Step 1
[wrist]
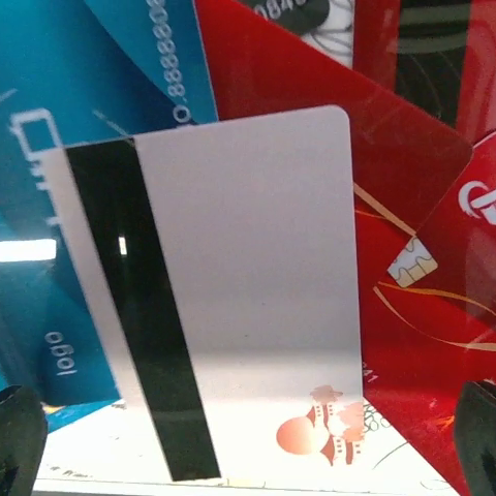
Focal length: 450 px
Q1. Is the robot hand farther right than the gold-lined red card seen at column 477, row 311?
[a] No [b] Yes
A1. a

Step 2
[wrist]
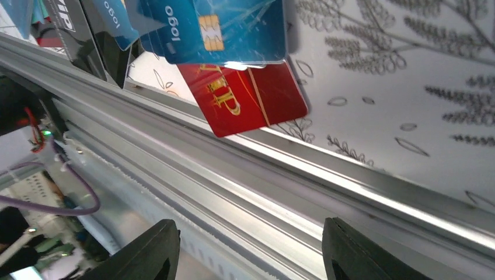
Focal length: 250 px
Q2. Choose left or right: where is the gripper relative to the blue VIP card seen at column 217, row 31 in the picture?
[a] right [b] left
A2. a

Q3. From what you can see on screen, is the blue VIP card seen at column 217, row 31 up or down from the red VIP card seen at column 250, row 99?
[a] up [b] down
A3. a

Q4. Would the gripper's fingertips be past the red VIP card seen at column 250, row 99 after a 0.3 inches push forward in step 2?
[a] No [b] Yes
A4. a

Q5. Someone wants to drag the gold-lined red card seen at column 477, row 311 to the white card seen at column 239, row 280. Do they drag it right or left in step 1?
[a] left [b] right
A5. a

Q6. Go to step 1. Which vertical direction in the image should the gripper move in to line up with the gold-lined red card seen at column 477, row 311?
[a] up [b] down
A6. a

